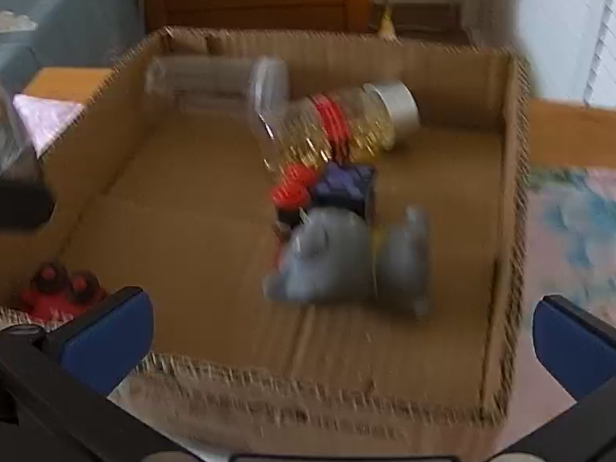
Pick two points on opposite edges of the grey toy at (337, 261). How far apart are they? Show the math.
Actual size ≈ 6.7 cm
Opposite edges: (278, 262), (428, 261)
Size in pixels = √((428 - 278)² + (262 - 261)²) = 150 px
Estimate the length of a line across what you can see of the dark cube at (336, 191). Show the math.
Actual size ≈ 3.3 cm
Opposite edges: (310, 190), (374, 194)
Size in pixels = √((374 - 310)² + (194 - 190)²) = 64 px
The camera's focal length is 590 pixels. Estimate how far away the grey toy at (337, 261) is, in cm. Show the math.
Depth = focal length · actual size / size in pixels = 590 · 6.7 / 150 = 26.4 cm
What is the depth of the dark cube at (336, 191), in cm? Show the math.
Depth = focal length · actual size / size in pixels = 590 · 3.3 / 64 = 30.4 cm
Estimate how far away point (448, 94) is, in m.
0.382
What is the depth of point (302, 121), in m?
0.336
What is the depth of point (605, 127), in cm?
41.3
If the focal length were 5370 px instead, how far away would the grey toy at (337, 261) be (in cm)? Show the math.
Depth = focal length · actual size / size in pixels = 5370 · 6.7 / 150 = 239.9 cm
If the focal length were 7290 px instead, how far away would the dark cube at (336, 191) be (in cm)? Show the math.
Depth = focal length · actual size / size in pixels = 7290 · 3.3 / 64 = 375.9 cm
